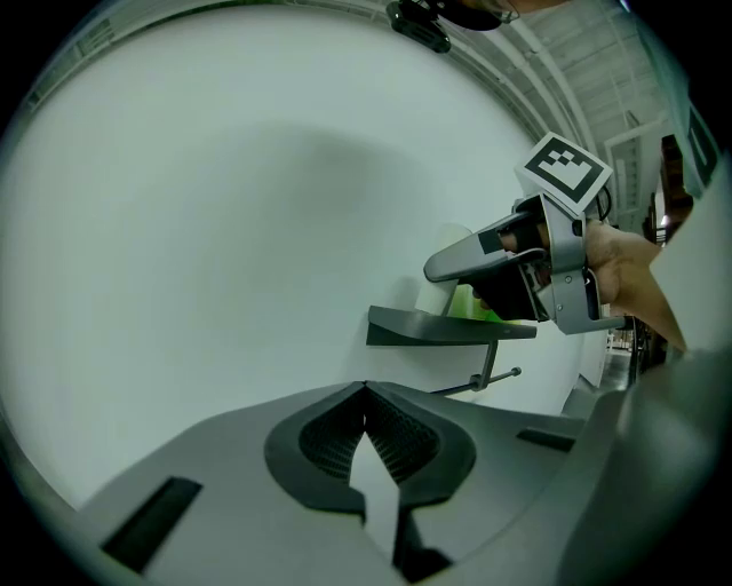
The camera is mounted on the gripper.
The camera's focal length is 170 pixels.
From the viewpoint of this photo, point (395, 272) is 23 centimeters away.
In camera coordinates, the shelf at (440, 331) has a depth of 13 centimeters.
The thin holder bar at (486, 379) appears at a camera distance of 19 centimeters.
Point (408, 295) lies at roughly 24 centimeters from the camera.
The scene depth at point (212, 243) is 15 centimeters.
